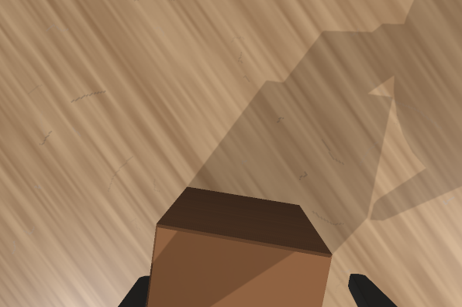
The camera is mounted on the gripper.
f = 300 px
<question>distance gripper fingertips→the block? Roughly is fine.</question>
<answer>3 cm</answer>
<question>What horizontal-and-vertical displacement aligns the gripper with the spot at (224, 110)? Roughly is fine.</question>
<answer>1 cm left, then 5 cm up</answer>
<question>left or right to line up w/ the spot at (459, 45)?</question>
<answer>Right</answer>
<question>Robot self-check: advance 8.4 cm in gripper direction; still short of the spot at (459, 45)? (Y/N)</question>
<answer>N</answer>
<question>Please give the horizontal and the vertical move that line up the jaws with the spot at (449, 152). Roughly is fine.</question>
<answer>8 cm right, then 4 cm up</answer>
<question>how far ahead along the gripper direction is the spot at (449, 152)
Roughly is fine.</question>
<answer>3 cm</answer>
